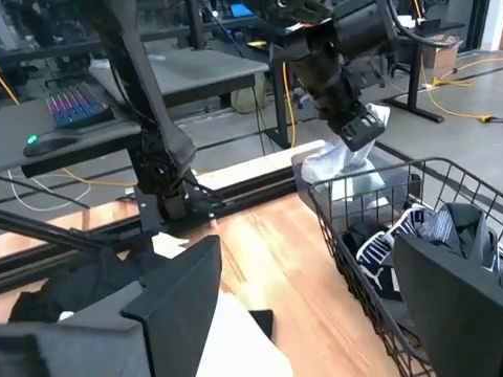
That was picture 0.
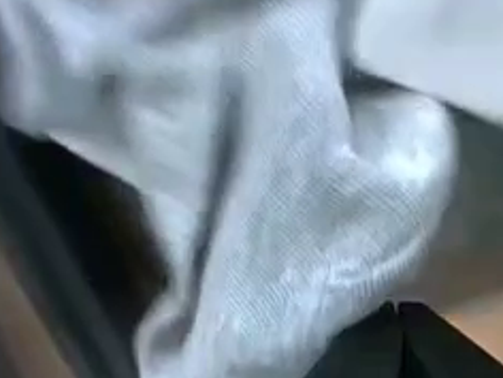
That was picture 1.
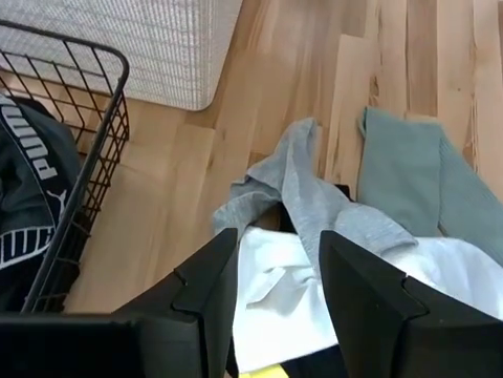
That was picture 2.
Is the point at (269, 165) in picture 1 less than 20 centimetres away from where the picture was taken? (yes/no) Yes.
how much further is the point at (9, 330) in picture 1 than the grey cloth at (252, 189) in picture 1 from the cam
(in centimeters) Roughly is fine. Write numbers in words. Ten centimetres.
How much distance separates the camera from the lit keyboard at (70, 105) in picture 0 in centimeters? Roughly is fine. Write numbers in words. One hundred twelve centimetres.
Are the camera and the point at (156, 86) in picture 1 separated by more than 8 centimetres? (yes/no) Yes.
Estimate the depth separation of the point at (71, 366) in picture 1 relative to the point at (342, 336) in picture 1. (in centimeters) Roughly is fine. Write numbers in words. Eleven centimetres.
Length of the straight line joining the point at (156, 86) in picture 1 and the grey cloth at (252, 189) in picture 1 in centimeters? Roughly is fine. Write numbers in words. Three centimetres.
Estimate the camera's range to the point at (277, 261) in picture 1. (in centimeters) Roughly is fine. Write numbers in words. Ten centimetres.
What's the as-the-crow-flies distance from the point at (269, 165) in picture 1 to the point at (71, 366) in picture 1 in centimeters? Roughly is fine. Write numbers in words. Twelve centimetres.
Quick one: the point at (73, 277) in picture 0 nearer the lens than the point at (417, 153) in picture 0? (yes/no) Yes.
